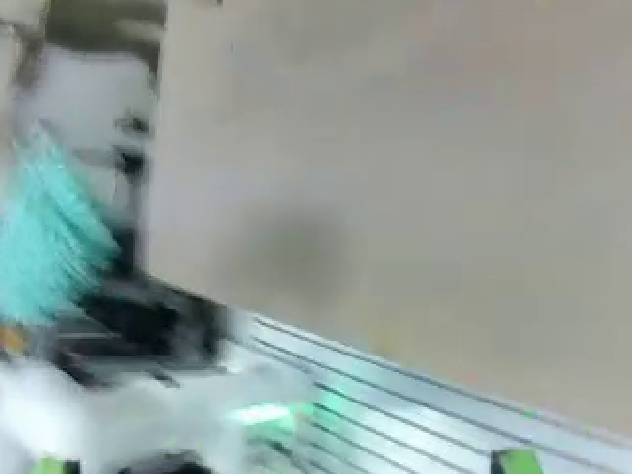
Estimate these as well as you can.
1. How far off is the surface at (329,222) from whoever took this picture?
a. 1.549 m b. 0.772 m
b
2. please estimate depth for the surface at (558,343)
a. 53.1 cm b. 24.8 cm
a
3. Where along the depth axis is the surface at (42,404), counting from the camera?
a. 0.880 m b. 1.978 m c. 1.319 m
a
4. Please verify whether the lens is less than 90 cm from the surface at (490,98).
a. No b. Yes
b
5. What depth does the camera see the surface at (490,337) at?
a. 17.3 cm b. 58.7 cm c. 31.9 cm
b
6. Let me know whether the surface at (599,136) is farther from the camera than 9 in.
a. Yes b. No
a
